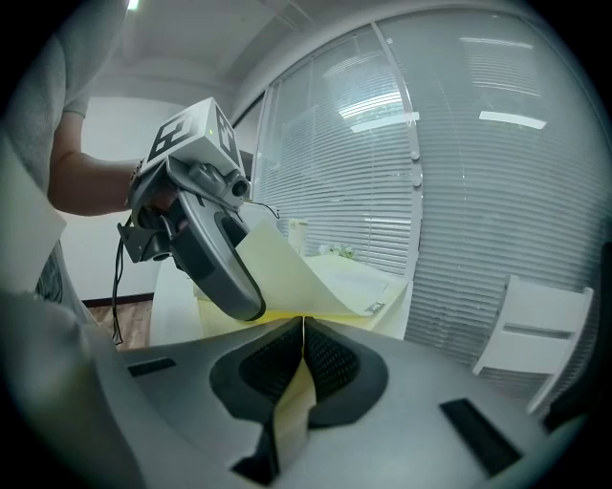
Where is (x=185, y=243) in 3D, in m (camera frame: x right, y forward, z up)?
(-0.077, 0.076, 0.002)

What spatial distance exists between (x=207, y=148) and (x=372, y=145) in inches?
24.91

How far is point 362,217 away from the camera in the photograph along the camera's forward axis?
21.58 inches

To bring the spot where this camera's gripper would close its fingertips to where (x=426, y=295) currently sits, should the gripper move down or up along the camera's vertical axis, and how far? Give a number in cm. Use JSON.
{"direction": "down", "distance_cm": 11.9}

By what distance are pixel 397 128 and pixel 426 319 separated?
0.723m

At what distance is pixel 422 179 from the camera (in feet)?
1.256

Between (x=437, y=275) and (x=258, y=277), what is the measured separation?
0.545 m

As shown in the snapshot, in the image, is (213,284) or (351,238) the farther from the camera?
(351,238)

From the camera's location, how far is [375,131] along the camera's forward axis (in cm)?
47.3

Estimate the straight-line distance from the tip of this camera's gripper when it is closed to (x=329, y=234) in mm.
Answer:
573

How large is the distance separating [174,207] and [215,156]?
54 mm

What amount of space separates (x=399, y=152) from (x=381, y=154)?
0.071m

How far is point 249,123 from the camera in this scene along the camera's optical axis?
1500 millimetres

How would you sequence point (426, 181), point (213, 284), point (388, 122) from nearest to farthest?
point (213, 284), point (426, 181), point (388, 122)

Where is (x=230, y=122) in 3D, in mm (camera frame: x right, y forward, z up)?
(-1004, 1454, 1649)

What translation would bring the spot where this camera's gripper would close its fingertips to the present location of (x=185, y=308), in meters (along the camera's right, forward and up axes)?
(-0.205, 0.091, -0.058)

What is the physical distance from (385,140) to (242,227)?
0.629 metres

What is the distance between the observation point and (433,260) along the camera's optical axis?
381mm

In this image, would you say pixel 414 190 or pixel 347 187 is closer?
pixel 414 190

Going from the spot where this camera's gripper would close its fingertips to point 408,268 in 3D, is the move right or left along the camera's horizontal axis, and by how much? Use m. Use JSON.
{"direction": "right", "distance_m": 0.357}

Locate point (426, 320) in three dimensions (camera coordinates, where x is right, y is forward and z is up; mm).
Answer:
(428, 387, -265)

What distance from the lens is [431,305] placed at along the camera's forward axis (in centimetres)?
38.1

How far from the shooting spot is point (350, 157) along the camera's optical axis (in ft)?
1.846

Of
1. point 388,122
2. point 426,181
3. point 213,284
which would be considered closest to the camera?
point 213,284

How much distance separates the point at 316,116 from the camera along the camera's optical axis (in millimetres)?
661

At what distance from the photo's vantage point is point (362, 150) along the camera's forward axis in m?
0.521

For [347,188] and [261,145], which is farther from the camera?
[261,145]
